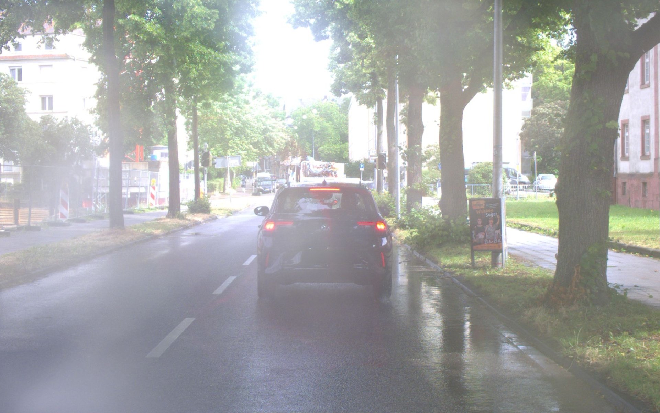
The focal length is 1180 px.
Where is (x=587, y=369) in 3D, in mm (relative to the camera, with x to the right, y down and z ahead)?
(2113, 1345, 9572)

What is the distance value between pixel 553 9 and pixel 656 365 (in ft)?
47.9

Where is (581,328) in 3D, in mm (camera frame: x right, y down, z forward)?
(2511, 1241, 11679)

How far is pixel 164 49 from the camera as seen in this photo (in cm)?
4213

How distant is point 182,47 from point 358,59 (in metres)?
10.9

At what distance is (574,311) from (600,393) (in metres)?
3.44

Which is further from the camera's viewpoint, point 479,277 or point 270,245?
point 479,277

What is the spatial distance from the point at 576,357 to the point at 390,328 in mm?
4721

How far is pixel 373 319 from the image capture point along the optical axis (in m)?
14.6

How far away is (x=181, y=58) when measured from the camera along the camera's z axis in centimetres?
4230

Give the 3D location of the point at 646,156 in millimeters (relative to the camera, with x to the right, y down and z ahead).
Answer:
(15364, -2178, 56761)

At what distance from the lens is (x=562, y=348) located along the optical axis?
10.7 m

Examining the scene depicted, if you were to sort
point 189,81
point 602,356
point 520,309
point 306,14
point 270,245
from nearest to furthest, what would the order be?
point 602,356
point 520,309
point 270,245
point 189,81
point 306,14

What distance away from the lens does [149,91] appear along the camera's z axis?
4383cm

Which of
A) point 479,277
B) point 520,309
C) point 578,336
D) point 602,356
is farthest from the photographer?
point 479,277

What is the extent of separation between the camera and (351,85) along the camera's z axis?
62.2 metres

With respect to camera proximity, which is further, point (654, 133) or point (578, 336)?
point (654, 133)

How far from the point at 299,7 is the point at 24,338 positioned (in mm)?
37362

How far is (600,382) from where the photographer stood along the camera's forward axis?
894cm

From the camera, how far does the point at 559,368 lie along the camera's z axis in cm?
1010

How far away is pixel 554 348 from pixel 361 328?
2.68 metres

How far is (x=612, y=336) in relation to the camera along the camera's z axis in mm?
11212

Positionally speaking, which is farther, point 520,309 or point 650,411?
point 520,309
